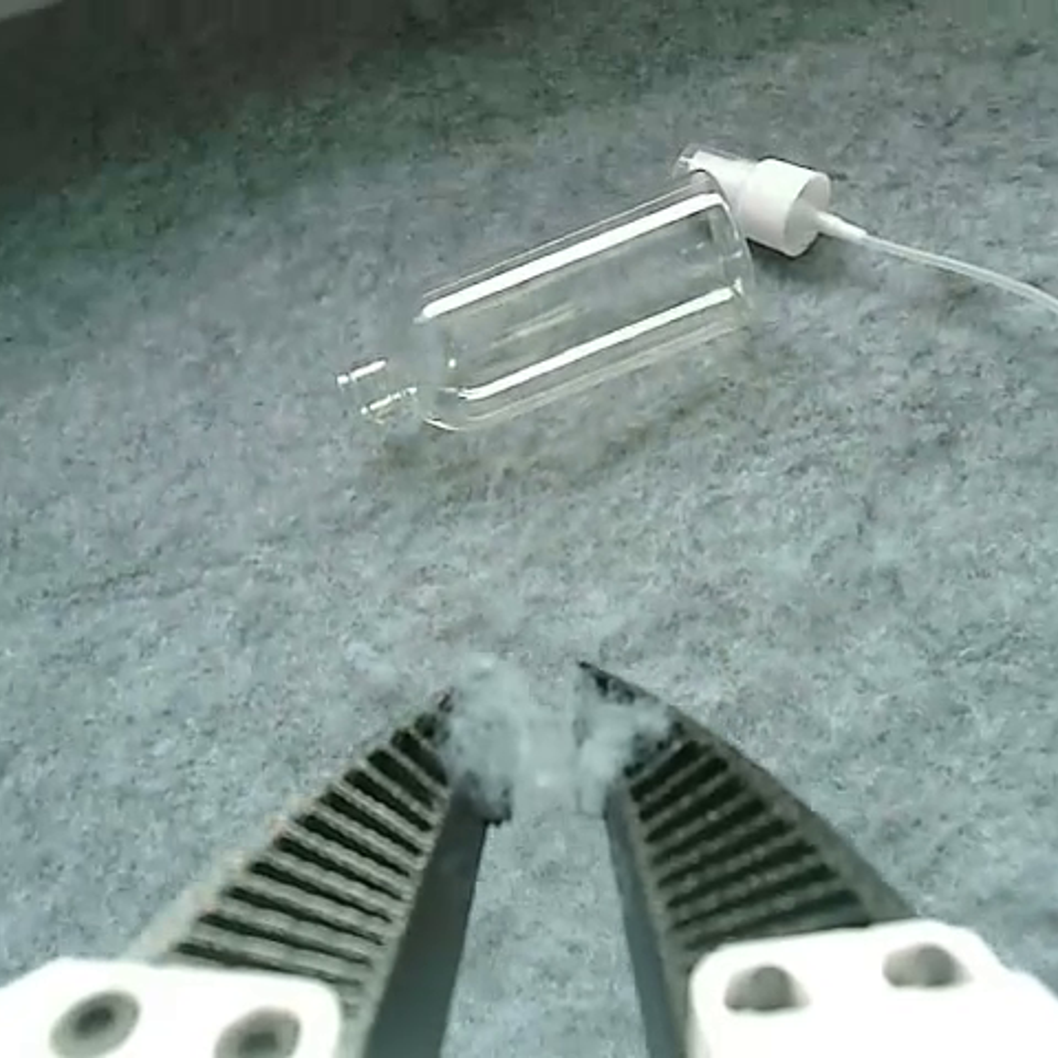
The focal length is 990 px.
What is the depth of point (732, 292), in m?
0.276
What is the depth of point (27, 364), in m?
0.333
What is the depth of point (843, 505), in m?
0.243
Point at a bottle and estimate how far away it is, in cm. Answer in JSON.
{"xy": [640, 287], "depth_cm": 28.4}
